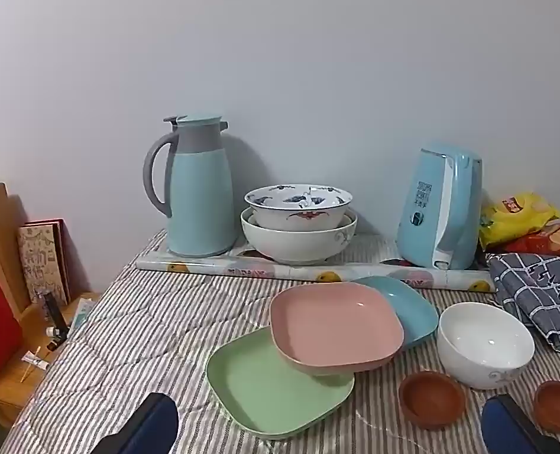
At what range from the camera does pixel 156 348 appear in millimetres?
437

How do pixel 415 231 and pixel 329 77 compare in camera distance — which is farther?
pixel 329 77

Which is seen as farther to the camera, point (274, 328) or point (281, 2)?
point (281, 2)

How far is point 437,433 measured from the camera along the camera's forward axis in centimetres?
30.1

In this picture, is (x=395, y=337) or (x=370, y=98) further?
(x=370, y=98)

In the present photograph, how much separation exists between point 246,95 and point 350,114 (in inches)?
7.70

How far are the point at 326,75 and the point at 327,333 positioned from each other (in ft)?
1.507

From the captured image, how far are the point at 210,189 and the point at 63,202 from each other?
450mm

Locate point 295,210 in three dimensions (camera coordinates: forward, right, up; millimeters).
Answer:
(541, 23, 25)

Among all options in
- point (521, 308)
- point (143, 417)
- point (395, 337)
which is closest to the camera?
point (143, 417)

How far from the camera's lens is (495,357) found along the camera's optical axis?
1.209 feet

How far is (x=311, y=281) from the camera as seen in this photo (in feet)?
1.861

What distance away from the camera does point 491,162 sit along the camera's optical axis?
0.640 m

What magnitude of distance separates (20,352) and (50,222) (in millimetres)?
322

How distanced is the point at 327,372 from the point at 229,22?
24.05 inches

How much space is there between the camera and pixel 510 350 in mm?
358

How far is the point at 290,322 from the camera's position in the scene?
423mm

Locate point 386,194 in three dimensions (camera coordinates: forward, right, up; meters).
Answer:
(0.698, 0.207, 0.068)

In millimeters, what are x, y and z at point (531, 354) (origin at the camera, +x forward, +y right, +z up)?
(316, 279, -133)

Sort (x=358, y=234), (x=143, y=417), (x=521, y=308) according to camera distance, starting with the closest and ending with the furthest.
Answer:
(x=143, y=417) → (x=521, y=308) → (x=358, y=234)

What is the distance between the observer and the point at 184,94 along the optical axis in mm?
665

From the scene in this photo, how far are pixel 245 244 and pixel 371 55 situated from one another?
424 mm

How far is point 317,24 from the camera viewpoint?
58.8cm
